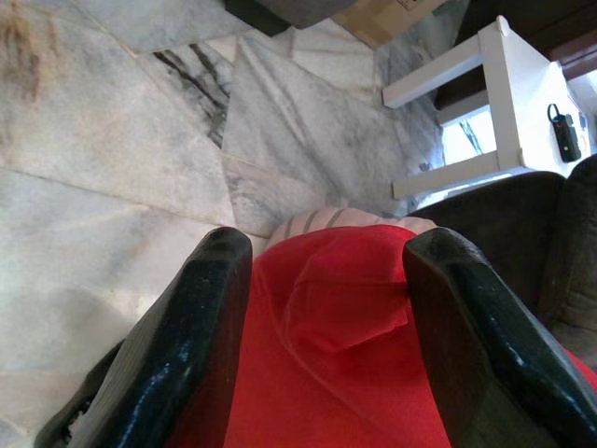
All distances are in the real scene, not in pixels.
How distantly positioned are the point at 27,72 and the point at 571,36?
3.887 ft

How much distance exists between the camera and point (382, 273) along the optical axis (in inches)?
3.97

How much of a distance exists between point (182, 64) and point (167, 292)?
2.457 feet

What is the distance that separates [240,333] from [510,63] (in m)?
0.937

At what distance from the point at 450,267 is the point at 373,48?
1.138 m

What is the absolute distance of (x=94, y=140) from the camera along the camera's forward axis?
0.604m

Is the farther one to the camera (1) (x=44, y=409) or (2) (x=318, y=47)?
(2) (x=318, y=47)

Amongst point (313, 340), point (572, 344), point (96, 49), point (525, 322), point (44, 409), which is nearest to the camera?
point (525, 322)

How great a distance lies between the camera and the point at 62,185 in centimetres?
56.9

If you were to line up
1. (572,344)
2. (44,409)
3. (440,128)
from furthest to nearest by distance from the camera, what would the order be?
(440,128) → (44,409) → (572,344)

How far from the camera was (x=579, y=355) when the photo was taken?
18.08 inches

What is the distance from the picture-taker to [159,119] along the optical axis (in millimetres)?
672

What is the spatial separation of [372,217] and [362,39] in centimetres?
64.1

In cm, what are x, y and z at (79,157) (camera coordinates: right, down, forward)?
(-34.5, -10.5, 58.7)

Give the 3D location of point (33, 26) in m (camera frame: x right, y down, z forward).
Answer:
(-0.409, -0.303, 0.577)

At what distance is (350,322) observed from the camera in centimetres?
10.0

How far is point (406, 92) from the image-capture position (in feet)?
3.326

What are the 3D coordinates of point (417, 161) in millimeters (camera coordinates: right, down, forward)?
(348, -187, 1134)

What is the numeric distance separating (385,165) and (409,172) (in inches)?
4.22

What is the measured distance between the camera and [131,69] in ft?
2.150

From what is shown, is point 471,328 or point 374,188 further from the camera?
point 374,188

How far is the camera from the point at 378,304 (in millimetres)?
98

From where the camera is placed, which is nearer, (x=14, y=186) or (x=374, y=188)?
(x=14, y=186)
